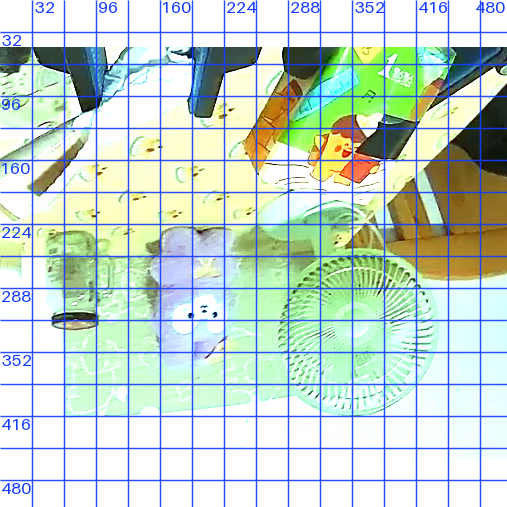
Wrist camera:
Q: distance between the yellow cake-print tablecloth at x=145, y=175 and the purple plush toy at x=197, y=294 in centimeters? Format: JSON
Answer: {"estimate_cm": 22.2}
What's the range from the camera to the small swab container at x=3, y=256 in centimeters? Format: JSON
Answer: {"estimate_cm": 56.1}
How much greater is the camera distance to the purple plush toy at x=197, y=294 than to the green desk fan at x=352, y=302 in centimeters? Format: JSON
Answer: {"estimate_cm": 13.1}
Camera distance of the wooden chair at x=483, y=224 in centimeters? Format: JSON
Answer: {"estimate_cm": 101.3}
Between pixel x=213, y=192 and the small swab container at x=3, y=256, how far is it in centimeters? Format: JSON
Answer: {"estimate_cm": 32.4}
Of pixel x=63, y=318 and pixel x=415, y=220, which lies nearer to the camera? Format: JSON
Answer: {"estimate": "pixel x=63, y=318"}
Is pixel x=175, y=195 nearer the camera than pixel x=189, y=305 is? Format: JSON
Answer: {"estimate": true}
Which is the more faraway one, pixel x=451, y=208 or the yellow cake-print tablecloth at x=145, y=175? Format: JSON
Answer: {"estimate": "pixel x=451, y=208"}
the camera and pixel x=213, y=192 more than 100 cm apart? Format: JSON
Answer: {"estimate": false}
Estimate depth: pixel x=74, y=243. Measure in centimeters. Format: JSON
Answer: {"estimate_cm": 61.2}
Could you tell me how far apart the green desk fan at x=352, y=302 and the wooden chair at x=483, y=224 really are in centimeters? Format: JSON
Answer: {"estimate_cm": 69.2}
